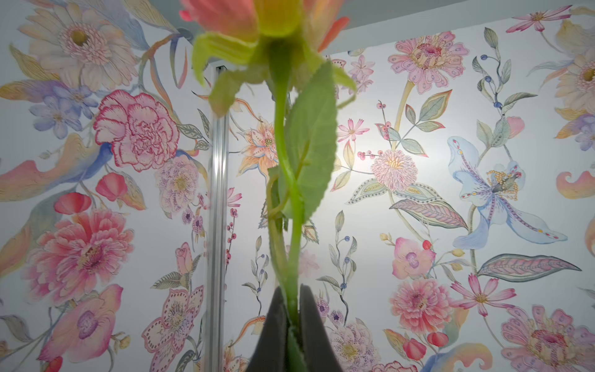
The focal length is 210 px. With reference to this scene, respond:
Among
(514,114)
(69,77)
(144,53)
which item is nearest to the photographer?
(69,77)

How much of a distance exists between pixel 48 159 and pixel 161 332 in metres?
0.36

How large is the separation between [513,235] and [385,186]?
0.26 meters

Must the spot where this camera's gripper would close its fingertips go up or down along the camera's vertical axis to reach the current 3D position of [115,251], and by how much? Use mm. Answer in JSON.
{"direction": "down", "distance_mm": 61}

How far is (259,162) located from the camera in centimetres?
60.4

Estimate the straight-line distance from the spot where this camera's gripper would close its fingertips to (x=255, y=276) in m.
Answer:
0.52

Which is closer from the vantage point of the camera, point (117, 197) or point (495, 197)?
point (117, 197)

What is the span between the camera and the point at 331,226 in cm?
52.9

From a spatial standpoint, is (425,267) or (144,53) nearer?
(144,53)

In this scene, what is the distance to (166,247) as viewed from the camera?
0.45 meters

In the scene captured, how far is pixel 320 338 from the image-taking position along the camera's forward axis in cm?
6.5

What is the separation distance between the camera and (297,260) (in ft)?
0.29

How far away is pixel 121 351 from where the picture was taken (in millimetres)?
360

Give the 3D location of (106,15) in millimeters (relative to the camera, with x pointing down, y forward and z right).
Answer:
(-266, 357, -323)

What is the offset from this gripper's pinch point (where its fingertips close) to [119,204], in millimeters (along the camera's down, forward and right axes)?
(-12, 271, -308)

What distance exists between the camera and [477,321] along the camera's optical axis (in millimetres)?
427

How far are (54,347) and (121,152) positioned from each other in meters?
0.28

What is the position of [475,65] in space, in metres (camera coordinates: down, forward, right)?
(-0.253, 0.484, 0.420)

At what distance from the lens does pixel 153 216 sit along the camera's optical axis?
1.400 ft

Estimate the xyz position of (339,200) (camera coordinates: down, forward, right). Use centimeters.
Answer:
(4.4, 53.2, 11.4)

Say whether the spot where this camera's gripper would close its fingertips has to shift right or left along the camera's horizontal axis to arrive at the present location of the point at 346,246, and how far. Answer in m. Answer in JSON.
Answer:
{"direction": "right", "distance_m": 0.127}

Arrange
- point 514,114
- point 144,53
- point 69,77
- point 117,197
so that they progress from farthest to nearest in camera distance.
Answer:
point 514,114 → point 144,53 → point 117,197 → point 69,77

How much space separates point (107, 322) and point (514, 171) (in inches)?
32.02

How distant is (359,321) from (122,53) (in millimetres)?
708

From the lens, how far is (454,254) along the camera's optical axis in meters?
0.45

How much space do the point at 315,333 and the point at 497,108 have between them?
62.6 centimetres

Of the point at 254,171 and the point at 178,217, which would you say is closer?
the point at 178,217
